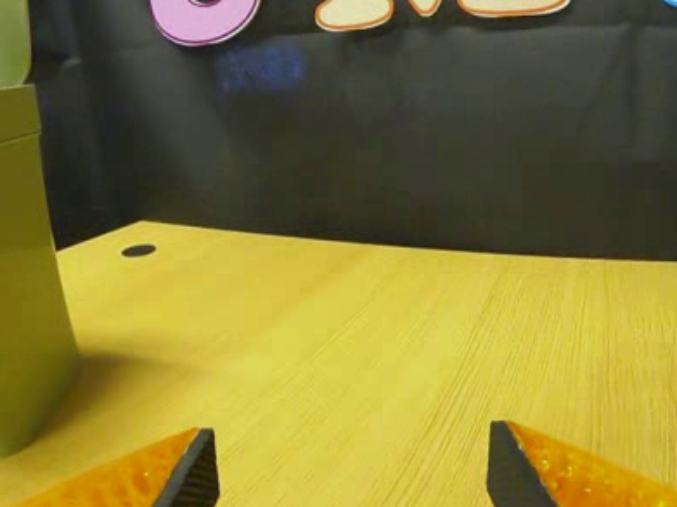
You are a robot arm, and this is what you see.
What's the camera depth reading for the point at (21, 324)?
37.1 cm
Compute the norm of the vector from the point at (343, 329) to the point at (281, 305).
9.3 cm
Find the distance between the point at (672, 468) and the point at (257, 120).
74.1 cm
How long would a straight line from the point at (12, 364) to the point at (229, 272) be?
38.0 cm
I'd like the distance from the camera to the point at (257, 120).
82.9 cm
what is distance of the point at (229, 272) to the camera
71.5 cm
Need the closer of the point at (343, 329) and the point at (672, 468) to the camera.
the point at (672, 468)
